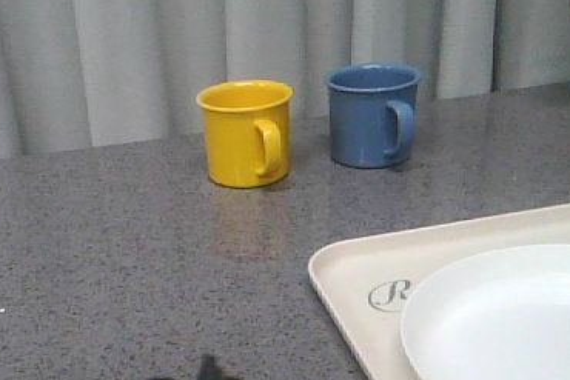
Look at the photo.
**Which way, right or left in the camera view, would the yellow mug at column 247, row 113 need to slide to close the horizontal gap with the blue mug at column 373, row 94?
(A) right
(B) left**
(A)

**Splitting the picture with one vertical line so the blue mug at column 373, row 94 and the yellow mug at column 247, row 113 land on different sides, which side gets the yellow mug at column 247, row 113: left or right?
(A) right
(B) left**
(B)

